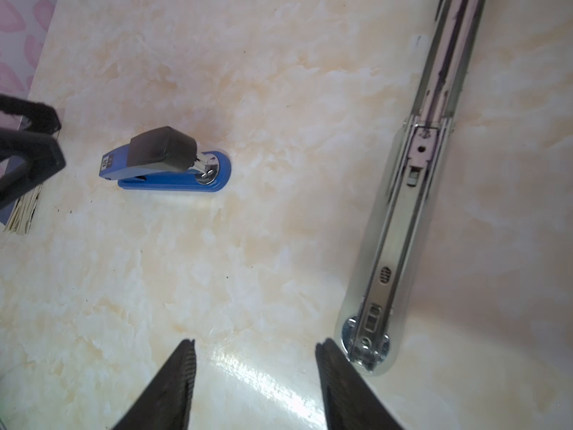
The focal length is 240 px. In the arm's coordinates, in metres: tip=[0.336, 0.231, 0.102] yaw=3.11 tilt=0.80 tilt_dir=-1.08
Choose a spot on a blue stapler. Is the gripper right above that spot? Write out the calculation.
Blue stapler: pixel (160, 162)
Spot straight below the gripper: (310, 313)
Error right in the image ≈ -0.093 m
Error up in the image ≈ 0.105 m
Image right, in the arm's axes = (cos(yaw), sin(yaw)) = (cos(3.11), sin(3.11)) = (-1.000, 0.032)
Image up, in the arm's axes = (-sin(yaw), cos(yaw)) = (-0.032, -1.000)
Move = error right * image right + error up * image up = -0.093 * (-1.000, 0.032) + 0.105 * (-0.032, -1.000) = (0.090, -0.108) m
Target = tip + move = (0.336, 0.231) + (0.090, -0.108) = (0.426, 0.123) m
Distance to move = sqrt(0.090^2 + (-0.108)^2) = 0.141 m
Lined up (within 0.02 m)? 0.141 >= 0.02, so no
